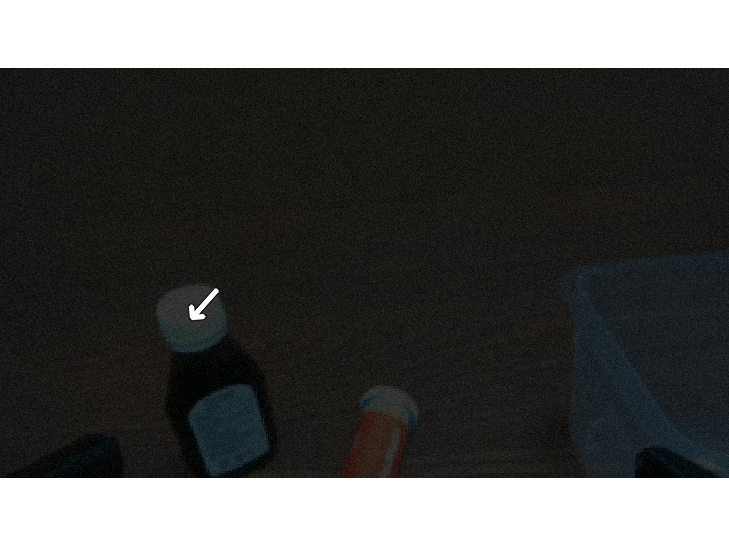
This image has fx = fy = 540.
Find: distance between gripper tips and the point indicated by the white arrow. 7.0 inches.
